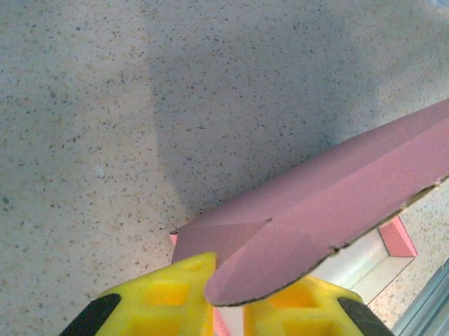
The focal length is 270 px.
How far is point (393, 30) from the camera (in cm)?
35.7
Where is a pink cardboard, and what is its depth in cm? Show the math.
Pixel: (395, 236)
Endpoints: (386, 246), (408, 235)
Size in the image = √((408 − 386)² + (246 − 235)²) = 25 px
Real size ≈ 2.5 cm
Distance = focal length × real size / size in the image = 270 × 2.5 / 25 = 27.0 cm
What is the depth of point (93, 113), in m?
0.220
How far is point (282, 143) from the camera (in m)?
0.272
